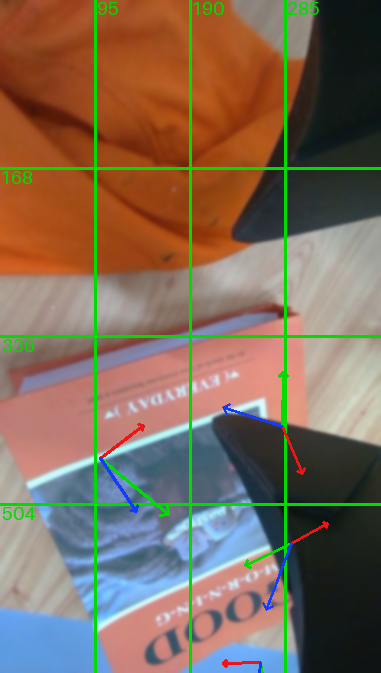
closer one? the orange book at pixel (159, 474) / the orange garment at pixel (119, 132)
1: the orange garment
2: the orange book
1
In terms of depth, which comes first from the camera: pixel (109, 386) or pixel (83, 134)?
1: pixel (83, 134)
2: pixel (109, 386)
1
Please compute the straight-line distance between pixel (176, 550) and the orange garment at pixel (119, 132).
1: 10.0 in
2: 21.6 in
1
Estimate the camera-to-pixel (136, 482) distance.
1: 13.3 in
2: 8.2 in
2
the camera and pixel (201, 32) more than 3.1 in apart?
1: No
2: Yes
2
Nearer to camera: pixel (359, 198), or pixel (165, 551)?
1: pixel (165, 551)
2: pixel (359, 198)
2
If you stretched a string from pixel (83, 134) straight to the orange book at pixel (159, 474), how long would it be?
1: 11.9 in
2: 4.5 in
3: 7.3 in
3
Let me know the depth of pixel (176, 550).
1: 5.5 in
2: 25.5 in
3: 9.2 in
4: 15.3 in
3
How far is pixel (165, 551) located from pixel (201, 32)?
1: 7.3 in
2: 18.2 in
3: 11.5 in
3
